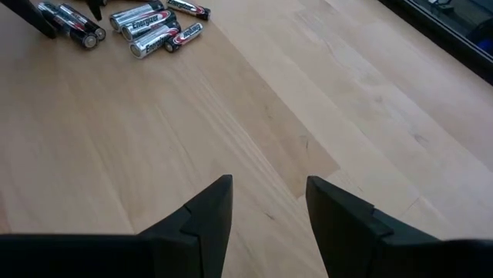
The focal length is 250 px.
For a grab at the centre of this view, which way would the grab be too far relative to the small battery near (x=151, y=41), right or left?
right
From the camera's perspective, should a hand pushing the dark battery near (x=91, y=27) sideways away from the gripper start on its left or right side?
right
